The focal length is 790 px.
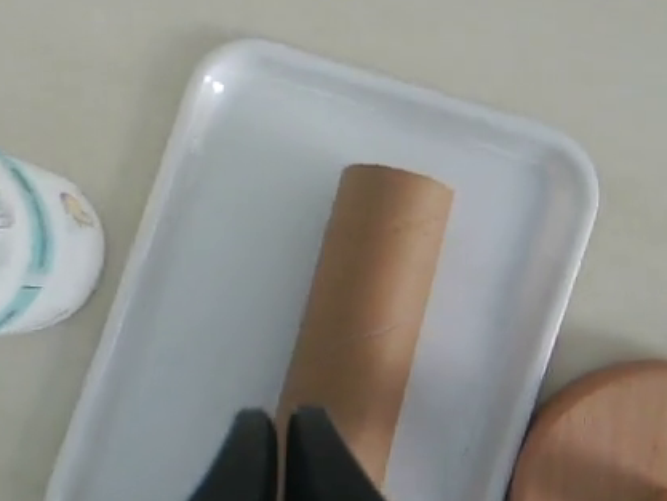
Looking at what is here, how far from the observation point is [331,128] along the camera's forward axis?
37.9 centimetres

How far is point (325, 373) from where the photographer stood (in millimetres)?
325

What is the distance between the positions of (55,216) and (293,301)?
0.380 feet

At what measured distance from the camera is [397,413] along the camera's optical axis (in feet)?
1.089

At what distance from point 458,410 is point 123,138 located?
20.7 cm

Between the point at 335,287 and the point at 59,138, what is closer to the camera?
the point at 335,287

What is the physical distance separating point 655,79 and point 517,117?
0.067m

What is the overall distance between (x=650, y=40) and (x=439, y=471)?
0.727ft

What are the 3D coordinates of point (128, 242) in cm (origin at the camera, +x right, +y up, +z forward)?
(-10.0, 0.4, 38.0)

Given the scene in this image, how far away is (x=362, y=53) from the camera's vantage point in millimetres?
383

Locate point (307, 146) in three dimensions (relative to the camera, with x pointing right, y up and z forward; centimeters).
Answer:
(-1.2, 5.0, 37.9)

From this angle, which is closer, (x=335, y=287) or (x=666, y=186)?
(x=335, y=287)

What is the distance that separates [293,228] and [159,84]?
0.098 m

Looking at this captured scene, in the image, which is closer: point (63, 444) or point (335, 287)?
point (335, 287)

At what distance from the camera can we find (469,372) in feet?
1.210

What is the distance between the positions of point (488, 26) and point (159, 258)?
19.2 centimetres

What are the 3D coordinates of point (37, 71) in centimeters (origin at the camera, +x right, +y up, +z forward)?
(-14.8, 9.0, 38.9)

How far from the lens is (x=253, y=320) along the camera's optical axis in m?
0.374

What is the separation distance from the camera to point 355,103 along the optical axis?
37.9cm

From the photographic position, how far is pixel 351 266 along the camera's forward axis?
0.328 meters

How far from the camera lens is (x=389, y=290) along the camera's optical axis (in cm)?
32.3
